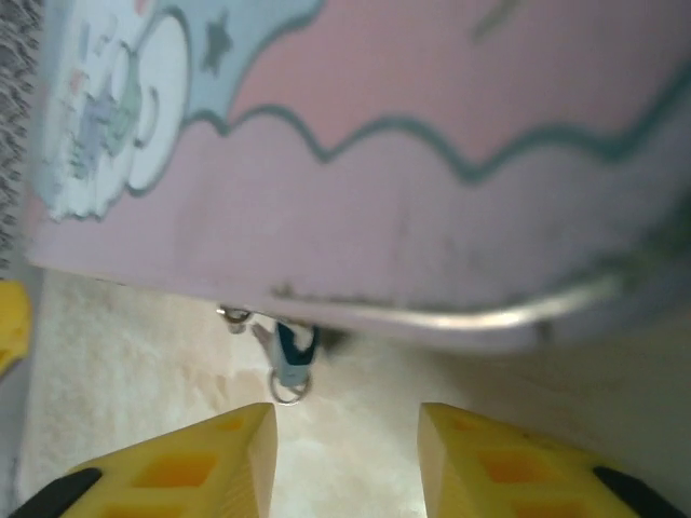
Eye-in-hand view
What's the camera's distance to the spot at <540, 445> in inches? 3
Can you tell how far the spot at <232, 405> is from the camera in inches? 7
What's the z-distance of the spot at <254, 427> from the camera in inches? 3
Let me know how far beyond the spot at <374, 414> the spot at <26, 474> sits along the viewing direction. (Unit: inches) 15
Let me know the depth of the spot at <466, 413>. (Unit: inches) 3
